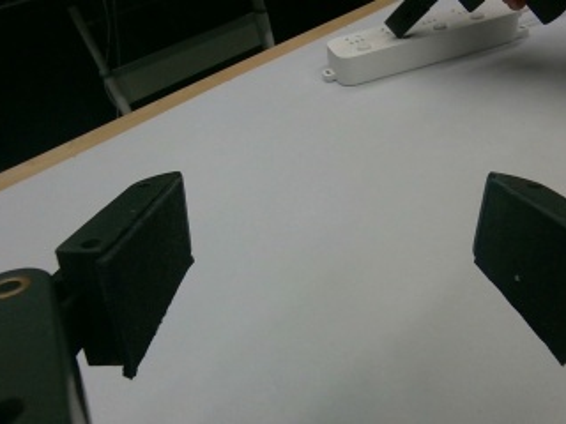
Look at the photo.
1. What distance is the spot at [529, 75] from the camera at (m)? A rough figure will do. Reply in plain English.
The camera sees the spot at [529, 75] at a depth of 0.34 metres.
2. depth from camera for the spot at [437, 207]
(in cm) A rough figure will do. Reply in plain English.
The spot at [437, 207] lies at roughly 25 centimetres from the camera.
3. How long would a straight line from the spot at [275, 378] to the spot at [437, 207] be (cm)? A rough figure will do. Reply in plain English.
The spot at [275, 378] and the spot at [437, 207] are 15 centimetres apart.
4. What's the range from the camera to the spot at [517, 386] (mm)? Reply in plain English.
Measured from the camera, the spot at [517, 386] is 157 millimetres away.
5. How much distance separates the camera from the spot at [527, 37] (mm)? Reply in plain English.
The spot at [527, 37] sits 403 millimetres from the camera.
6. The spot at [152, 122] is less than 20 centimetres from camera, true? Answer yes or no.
no
